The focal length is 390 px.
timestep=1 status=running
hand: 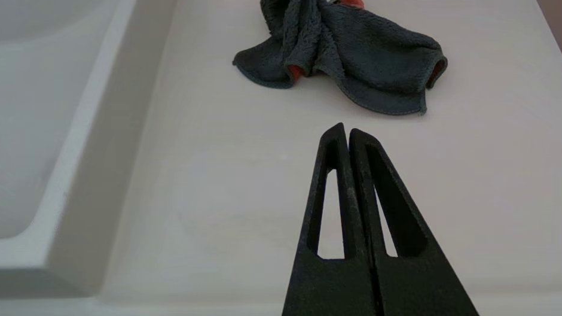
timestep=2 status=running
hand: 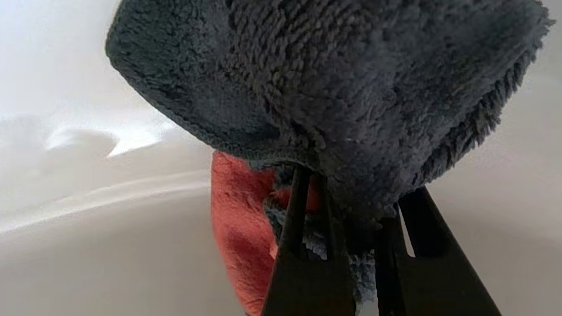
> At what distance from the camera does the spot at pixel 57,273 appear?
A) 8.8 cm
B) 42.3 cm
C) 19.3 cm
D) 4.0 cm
C
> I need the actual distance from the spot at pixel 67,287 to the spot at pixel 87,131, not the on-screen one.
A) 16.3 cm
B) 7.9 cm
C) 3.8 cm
B
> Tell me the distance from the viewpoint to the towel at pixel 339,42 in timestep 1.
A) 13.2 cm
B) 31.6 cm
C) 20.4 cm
B
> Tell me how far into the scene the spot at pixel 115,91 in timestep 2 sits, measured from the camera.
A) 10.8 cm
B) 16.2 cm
B
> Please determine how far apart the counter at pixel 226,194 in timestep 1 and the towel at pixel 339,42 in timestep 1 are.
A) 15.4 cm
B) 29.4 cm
A
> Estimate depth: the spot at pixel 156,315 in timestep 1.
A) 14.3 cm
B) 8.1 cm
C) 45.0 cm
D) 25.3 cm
D
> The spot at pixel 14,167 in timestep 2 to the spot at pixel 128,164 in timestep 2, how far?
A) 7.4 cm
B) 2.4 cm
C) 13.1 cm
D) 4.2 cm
D
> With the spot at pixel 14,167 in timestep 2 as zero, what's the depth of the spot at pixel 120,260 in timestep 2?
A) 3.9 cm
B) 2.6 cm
B
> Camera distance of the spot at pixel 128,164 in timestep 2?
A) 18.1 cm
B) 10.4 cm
A
